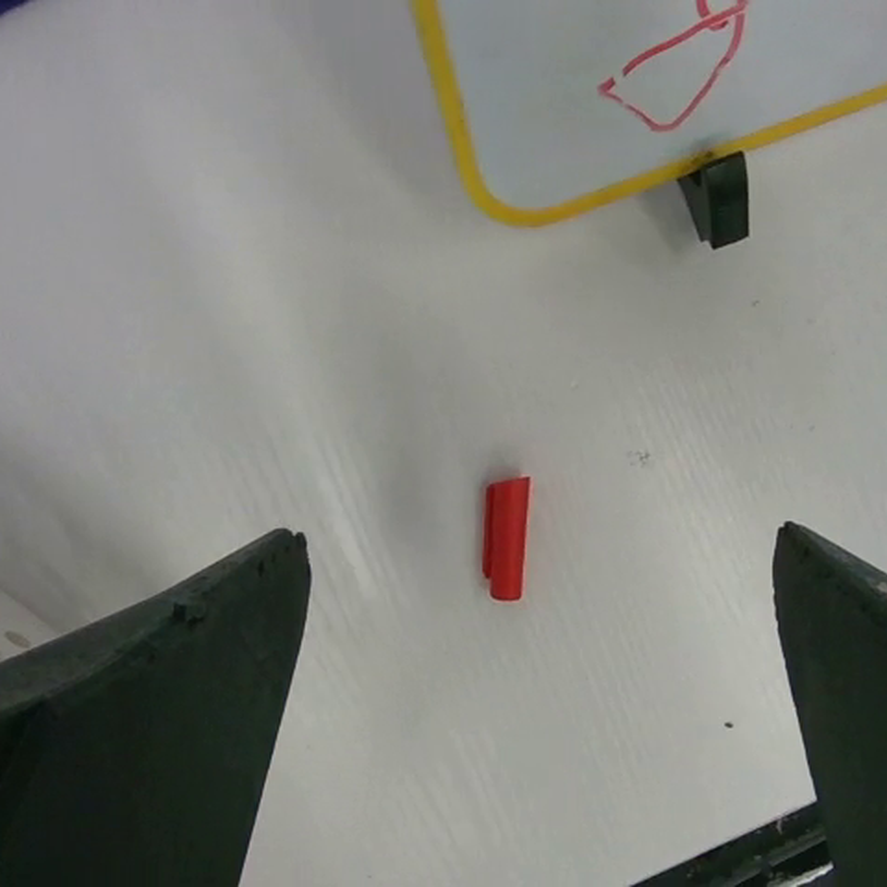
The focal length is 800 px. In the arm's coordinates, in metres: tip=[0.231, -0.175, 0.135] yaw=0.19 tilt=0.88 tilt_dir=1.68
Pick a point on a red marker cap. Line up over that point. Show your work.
Red marker cap: pixel (505, 536)
Where the gripper would land: (505, 500)
Gap right in the picture ≈ 0.001 m
Gap up in the picture ≈ -0.012 m
Picture right, in the arm's axes = (cos(yaw), sin(yaw)) = (cos(0.19), sin(0.19)) = (0.982, 0.189)
Picture up, in the arm's axes = (-sin(yaw), cos(yaw)) = (-0.189, 0.982)
Move = gap right * picture right + gap up * picture up = 0.001 * (0.982, 0.189) + (-0.012) * (-0.189, 0.982) = (0.003, -0.012) m
Target = tip + move = (0.231, -0.175) + (0.003, -0.012) = (0.234, -0.187) m
Distance to move = sqrt(0.003^2 + (-0.012)^2) = 0.012 m
Lined up already (within 0.02 m)? 0.012 < 0.02, so yes
